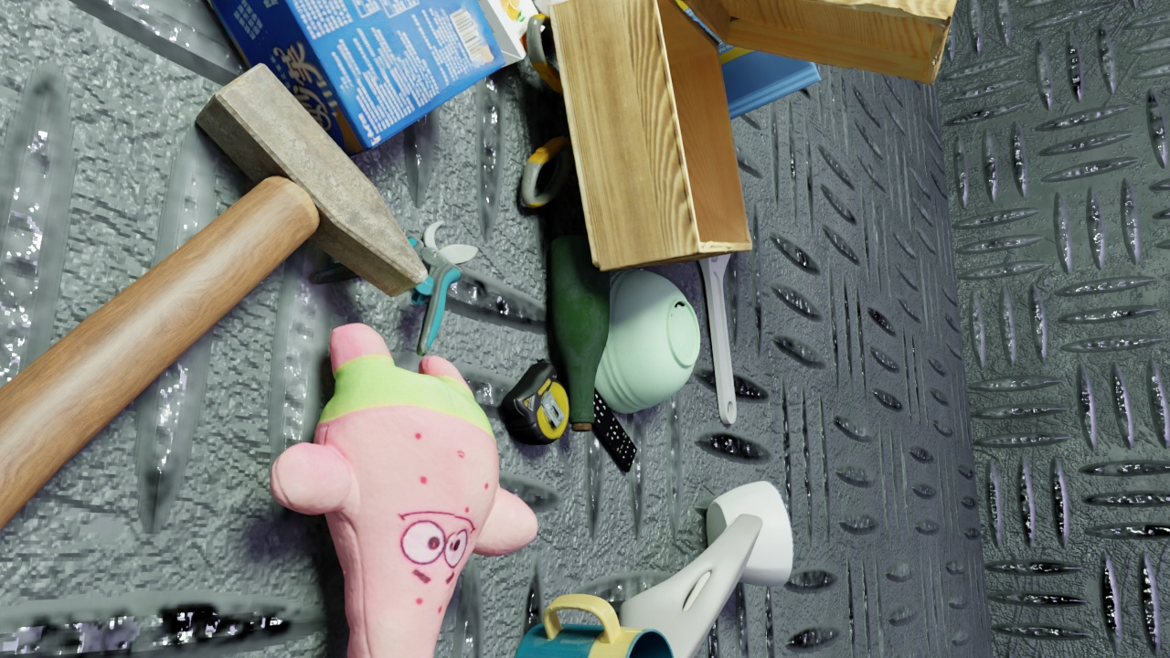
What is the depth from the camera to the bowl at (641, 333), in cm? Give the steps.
Opposite edges: (641, 269), (641, 411)
Physical size across the view ≈ 14.1 cm
Apparent size = 411 - 269 = 142 px
Focal length ≈ 840 px
Depth = focal length × physical size / apparent size = 840 × 14.1 / 142 = 83.4 cm
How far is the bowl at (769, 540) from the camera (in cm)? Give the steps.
Opposite edges: (759, 481), (759, 585)
Physical size across the view ≈ 11.6 cm
Apparent size = 585 - 481 = 104 px
Depth = focal length × physical size / apparent size = 840 × 11.6 / 104 = 93.7 cm
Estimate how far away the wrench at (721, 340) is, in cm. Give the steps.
Opposite edges: (715, 256), (723, 423)
Physical size across the view ≈ 21.1 cm
Apparent size = √((723 - 715)² + (423 - 256)²) = 167 px
Depth = focal length × physical size / apparent size = 840 × 21.1 / 167 = 106.1 cm
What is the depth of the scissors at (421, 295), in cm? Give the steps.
Opposite edges: (312, 273), (427, 353)
Physical size across the view ≈ 9.8 cm
Apparent size = √((427 - 312)² + (353 - 273)²) = 140 px
Depth = focal length × physical size / apparent size = 840 × 9.8 / 140 = 58.8 cm
